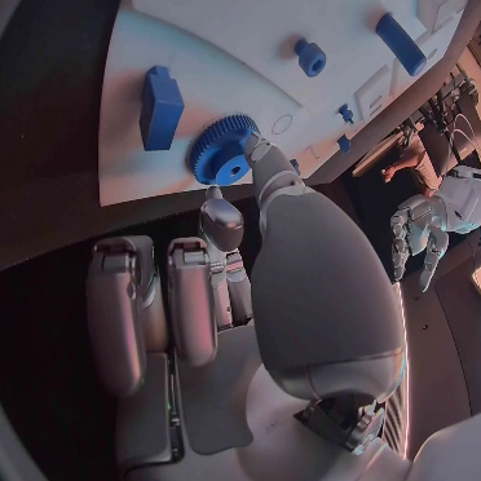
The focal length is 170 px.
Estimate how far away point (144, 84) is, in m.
0.059
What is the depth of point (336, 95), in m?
0.157
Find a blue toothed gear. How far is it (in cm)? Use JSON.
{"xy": [216, 157], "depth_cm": 12.1}
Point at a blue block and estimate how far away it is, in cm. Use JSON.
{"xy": [163, 105], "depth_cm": 5.2}
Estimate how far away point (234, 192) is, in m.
0.246
